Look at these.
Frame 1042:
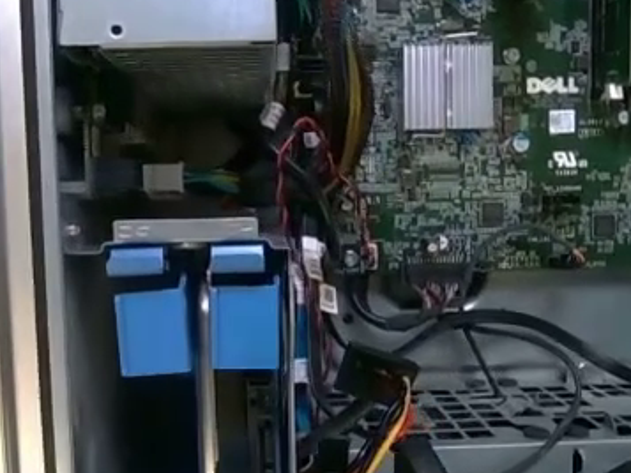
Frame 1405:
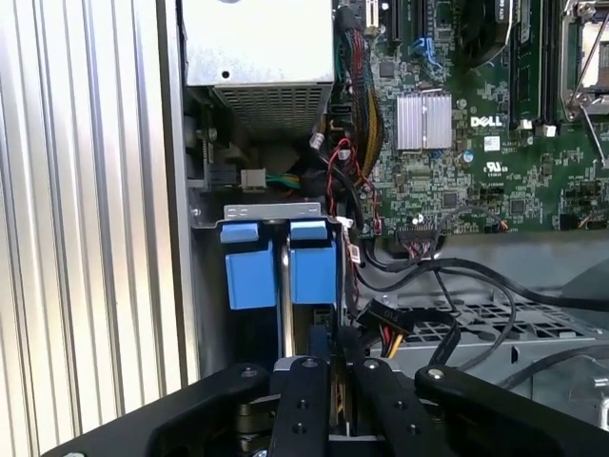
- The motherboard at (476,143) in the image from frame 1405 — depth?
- about 30.9 centimetres
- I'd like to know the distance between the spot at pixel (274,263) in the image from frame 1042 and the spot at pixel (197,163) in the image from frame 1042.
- about 14.2 centimetres
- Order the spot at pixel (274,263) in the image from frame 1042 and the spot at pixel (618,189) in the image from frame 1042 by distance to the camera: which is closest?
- the spot at pixel (274,263) in the image from frame 1042
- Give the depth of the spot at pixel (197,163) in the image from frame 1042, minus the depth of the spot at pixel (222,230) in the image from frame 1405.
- 17.2 centimetres
